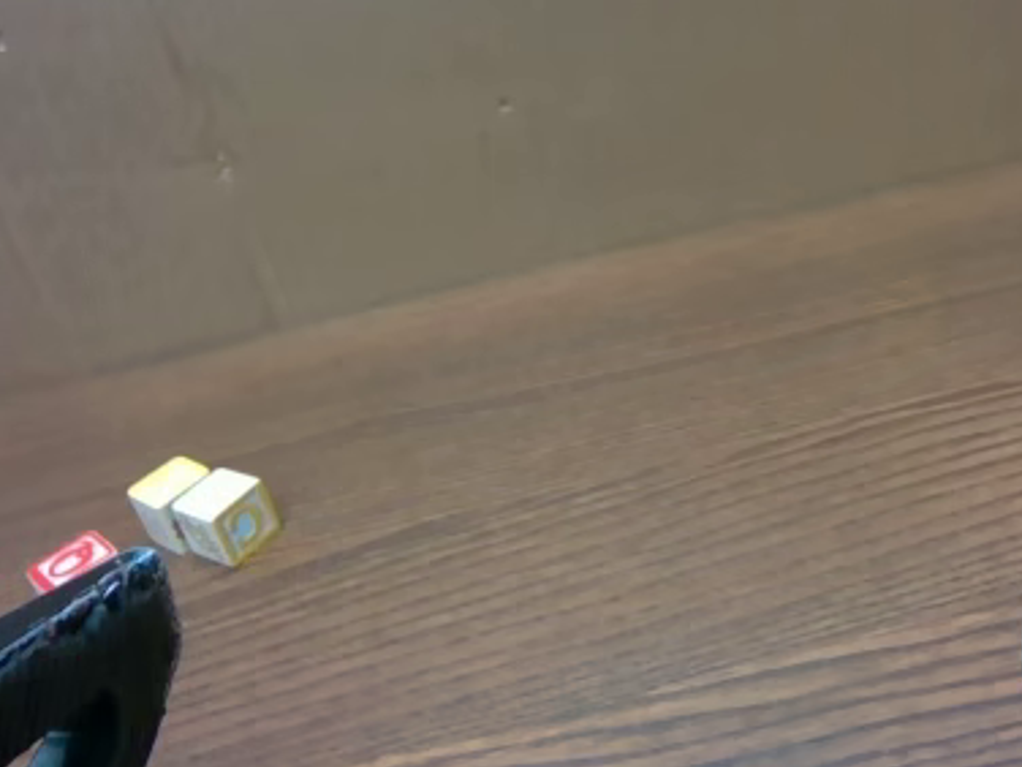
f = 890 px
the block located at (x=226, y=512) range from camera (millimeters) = 396
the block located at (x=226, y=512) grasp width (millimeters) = 43
